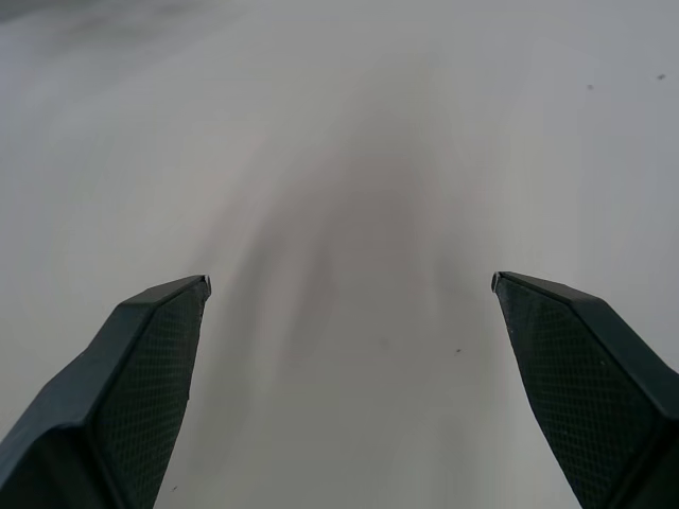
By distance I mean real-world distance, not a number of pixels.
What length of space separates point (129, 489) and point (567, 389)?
0.074 metres

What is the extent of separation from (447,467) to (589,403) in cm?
4.6

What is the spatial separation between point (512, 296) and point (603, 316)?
0.086ft

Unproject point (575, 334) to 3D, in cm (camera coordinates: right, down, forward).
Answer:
(4.0, 1.3, 6.9)

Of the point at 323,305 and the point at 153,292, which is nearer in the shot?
the point at 153,292

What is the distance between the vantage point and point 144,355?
6.7cm

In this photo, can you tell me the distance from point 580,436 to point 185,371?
0.244 ft

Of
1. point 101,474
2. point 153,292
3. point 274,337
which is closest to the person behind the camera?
point 101,474

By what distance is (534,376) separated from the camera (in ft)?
0.278

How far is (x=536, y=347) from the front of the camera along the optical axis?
83mm

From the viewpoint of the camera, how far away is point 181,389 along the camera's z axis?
0.084m

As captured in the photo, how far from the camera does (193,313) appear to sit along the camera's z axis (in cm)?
9.2

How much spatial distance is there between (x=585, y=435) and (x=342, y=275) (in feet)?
0.342

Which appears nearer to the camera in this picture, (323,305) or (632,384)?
(632,384)

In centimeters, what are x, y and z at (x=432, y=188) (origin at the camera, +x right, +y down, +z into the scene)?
(4.5, -3.0, 18.9)

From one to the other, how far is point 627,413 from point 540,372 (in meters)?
0.022

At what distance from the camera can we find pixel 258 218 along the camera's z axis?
0.183 m

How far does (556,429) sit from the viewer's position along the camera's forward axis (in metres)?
0.076

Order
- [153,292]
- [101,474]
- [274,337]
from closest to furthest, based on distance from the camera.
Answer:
[101,474] < [153,292] < [274,337]

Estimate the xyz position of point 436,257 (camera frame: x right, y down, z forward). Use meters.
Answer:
(0.040, 0.001, 0.164)

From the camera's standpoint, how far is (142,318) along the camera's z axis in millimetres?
68

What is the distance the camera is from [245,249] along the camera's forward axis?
0.566ft
